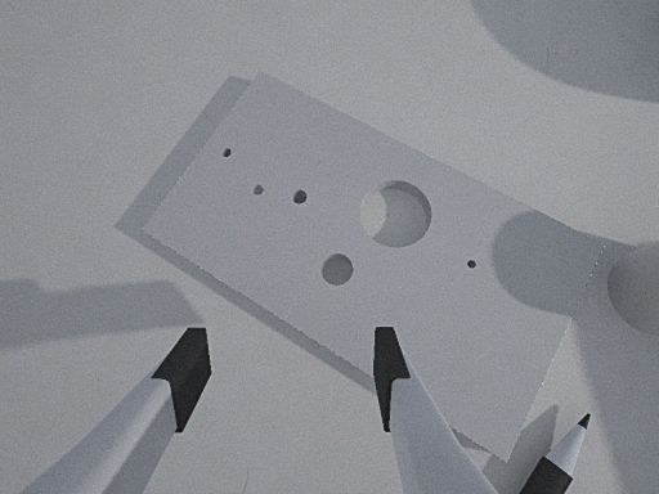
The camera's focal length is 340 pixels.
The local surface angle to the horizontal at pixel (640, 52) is 0°.
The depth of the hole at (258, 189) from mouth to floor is 0.4 cm.
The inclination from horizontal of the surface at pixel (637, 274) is 87°.
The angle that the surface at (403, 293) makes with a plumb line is 90°.
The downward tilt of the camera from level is 76°.
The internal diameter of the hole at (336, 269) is 1.7 cm.
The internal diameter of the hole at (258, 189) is 0.6 cm.
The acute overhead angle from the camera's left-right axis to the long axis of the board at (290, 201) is 31°.
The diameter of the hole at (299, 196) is 0.8 cm.
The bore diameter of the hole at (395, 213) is 3.7 cm.
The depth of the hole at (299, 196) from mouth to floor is 0.9 cm.
